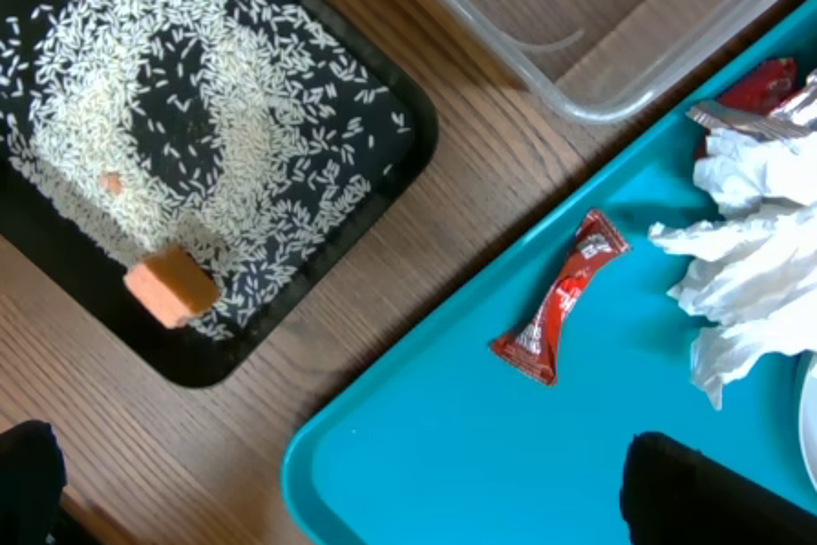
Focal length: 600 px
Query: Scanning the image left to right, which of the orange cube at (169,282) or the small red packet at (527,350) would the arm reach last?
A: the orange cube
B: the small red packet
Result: B
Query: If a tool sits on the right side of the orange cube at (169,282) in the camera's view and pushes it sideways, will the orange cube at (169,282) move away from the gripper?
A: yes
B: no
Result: A
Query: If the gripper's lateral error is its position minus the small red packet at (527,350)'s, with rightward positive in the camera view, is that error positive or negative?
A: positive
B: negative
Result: B
